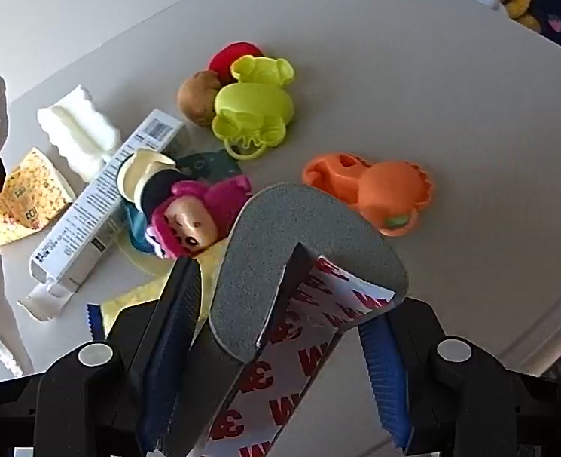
**In this image, which is closer: the point at x=502, y=231 or the point at x=307, y=47?**
The point at x=502, y=231 is the nearer one.

**Measure the straight-line distance from the point at x=18, y=177 to the point at x=307, y=47.**
Approximately 0.279 metres.

**Kindly provide the distance between the point at x=502, y=231 and the point at x=330, y=26.**
Straight line: 0.244 metres.

**So how far is the point at x=553, y=277 from the point at x=347, y=232?**
Close to 0.176 metres.

**I wonder if the point at x=347, y=232 is further away from the camera than the point at x=18, y=177. (Y/N)**
N

